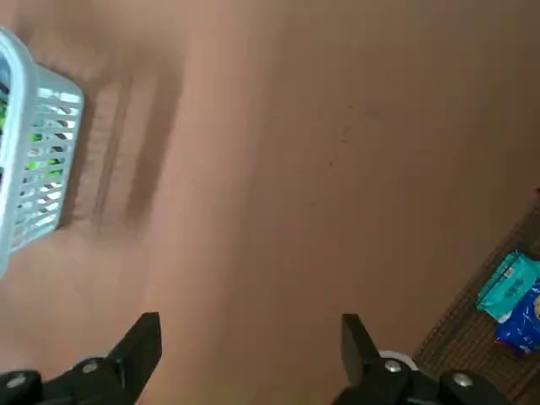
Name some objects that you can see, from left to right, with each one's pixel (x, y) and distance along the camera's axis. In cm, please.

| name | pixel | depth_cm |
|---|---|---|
| light blue plastic basket | [38, 139] | 42.0 |
| brown woven mat | [464, 337] | 60.7 |
| teal snack package | [517, 272] | 54.1 |

